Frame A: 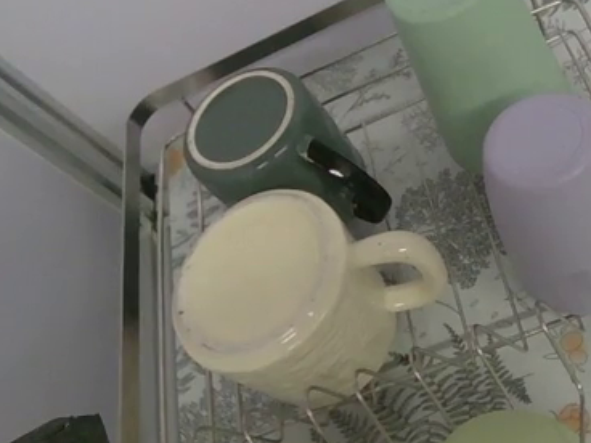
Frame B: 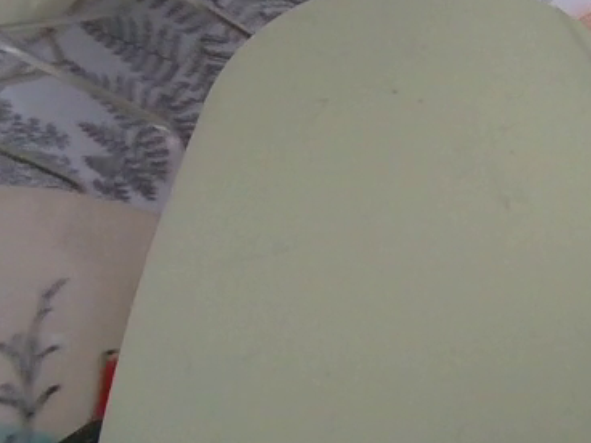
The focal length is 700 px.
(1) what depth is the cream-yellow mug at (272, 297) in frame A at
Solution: Roughly 34.7 centimeters
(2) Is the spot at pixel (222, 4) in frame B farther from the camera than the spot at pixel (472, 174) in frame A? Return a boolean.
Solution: False
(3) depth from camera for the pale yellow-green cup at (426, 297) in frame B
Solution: Roughly 6.3 centimeters
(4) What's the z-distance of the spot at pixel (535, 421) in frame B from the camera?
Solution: Roughly 5.8 centimeters
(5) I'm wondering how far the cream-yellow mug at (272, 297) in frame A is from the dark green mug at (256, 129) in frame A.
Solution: Roughly 11.0 centimeters
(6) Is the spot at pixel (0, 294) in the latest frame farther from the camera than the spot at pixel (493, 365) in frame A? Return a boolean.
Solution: False
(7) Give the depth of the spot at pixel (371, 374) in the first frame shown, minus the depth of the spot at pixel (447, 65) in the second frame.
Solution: 30.4 centimeters
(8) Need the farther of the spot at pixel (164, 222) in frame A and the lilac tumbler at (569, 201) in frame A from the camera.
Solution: The spot at pixel (164, 222) in frame A
